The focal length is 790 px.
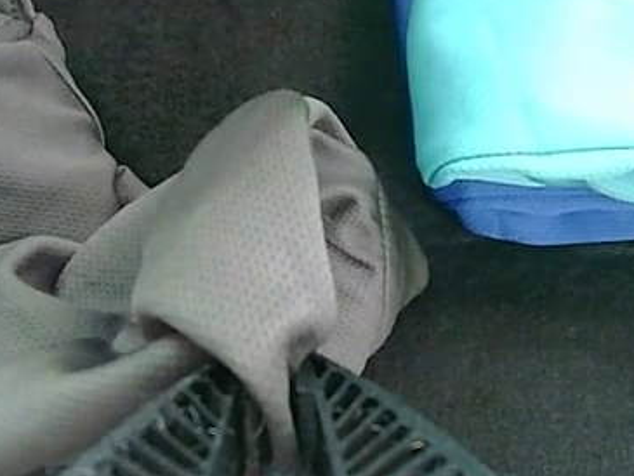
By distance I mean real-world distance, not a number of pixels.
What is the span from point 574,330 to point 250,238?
0.123 meters

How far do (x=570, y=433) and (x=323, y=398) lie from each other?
11.9 centimetres

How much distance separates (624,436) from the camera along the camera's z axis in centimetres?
21.3

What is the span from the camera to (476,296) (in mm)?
219

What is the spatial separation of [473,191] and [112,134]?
103 millimetres

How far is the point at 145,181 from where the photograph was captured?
0.729 ft

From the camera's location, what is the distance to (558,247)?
22.2cm

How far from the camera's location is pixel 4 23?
216mm

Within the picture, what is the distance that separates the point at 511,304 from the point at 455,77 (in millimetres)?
69

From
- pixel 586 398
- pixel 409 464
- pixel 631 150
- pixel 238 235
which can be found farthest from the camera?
pixel 586 398

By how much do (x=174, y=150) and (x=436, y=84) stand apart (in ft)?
0.260

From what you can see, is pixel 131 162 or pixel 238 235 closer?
pixel 238 235

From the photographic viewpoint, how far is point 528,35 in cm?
18.1

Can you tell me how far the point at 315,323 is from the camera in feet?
0.420

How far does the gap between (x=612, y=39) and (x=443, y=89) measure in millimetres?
39

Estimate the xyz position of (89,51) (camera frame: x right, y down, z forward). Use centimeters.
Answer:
(-6.6, -5.4, 22.9)

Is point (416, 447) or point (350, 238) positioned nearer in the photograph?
point (416, 447)

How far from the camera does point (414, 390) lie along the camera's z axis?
213mm

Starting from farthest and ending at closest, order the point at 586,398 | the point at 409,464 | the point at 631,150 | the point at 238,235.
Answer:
the point at 586,398, the point at 631,150, the point at 238,235, the point at 409,464

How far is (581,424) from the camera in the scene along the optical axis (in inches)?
8.38

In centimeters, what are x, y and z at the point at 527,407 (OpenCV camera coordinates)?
(5.6, 4.5, 21.3)

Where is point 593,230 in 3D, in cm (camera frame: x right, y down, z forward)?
(7.2, -0.2, 20.7)

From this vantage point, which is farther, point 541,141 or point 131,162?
point 131,162
